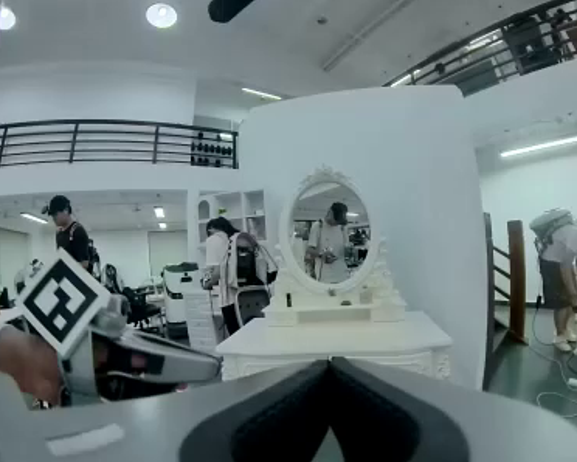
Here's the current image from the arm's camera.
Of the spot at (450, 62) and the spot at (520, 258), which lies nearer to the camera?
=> The spot at (520, 258)
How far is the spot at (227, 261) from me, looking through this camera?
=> 1.70 meters
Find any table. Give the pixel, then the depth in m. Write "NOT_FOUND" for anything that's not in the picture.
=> (335, 344), 0.87 meters
